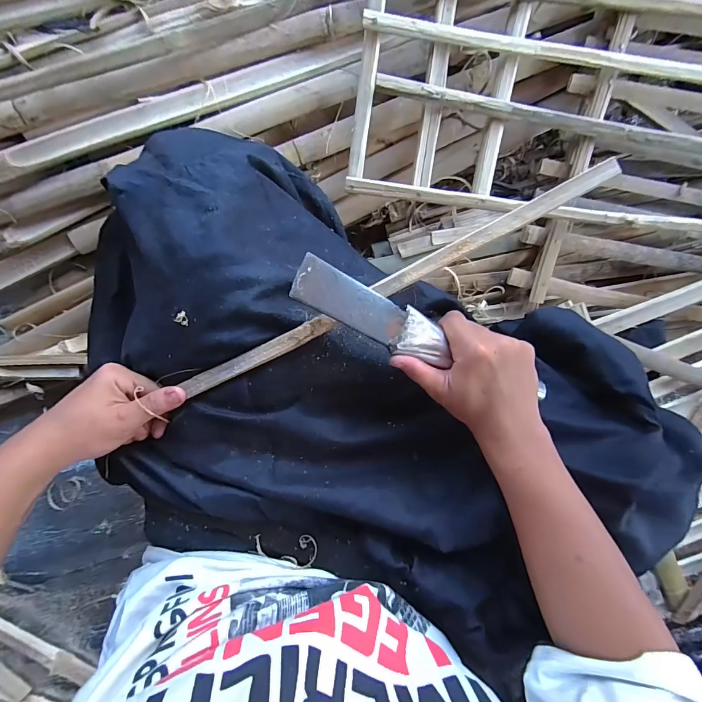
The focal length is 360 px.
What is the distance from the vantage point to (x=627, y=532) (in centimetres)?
32.6

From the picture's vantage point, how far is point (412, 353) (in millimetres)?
296

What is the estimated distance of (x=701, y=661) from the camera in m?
0.608

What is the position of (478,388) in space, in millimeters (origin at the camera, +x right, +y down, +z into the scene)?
(103, 30, 294)

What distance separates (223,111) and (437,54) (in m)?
0.232

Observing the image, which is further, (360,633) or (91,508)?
(91,508)

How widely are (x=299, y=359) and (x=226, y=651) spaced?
0.663ft

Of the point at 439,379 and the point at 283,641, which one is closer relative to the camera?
the point at 283,641

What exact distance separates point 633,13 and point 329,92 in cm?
31.3

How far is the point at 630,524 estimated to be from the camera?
0.321m

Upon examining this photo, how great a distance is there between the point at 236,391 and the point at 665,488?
15.48 inches

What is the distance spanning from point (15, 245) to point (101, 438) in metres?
0.324

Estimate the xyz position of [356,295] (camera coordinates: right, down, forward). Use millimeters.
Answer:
(5, -43, 279)

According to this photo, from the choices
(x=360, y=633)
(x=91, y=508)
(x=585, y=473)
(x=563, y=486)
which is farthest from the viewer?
(x=91, y=508)

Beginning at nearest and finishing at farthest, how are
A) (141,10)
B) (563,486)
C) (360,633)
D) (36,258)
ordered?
1. (360,633)
2. (563,486)
3. (141,10)
4. (36,258)

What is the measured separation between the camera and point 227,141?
1.095ft

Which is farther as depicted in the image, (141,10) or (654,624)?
(141,10)

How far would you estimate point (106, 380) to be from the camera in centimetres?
30.7

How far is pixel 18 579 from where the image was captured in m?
0.521

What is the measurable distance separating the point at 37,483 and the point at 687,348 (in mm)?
706

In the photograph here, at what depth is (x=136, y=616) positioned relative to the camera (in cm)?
31.4

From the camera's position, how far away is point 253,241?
310mm

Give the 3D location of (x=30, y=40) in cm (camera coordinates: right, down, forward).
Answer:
(-33.4, -32.3, 37.7)
